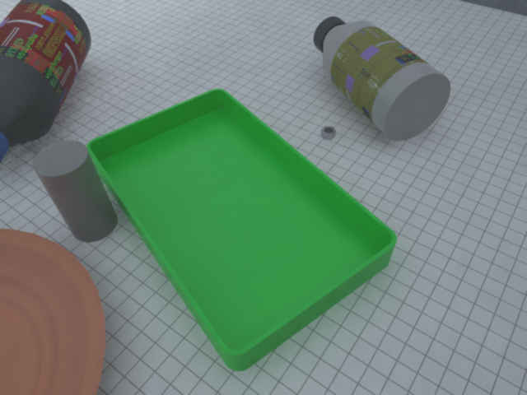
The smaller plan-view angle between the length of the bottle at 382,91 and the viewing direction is 23°.
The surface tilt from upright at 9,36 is 84°.
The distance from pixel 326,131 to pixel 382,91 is 51 mm.
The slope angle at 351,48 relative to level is 42°.
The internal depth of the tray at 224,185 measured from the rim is 17 mm.
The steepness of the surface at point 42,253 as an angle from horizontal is 21°.
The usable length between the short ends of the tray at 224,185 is 179 mm.
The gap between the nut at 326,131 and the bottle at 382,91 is 24 mm.
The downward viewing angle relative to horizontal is 48°.
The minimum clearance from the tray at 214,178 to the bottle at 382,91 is 60 mm.
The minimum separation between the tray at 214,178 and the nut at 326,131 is 37 mm.
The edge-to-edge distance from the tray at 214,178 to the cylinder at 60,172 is 4 mm.
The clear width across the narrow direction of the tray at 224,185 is 105 mm.
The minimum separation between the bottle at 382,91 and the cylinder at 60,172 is 182 mm.
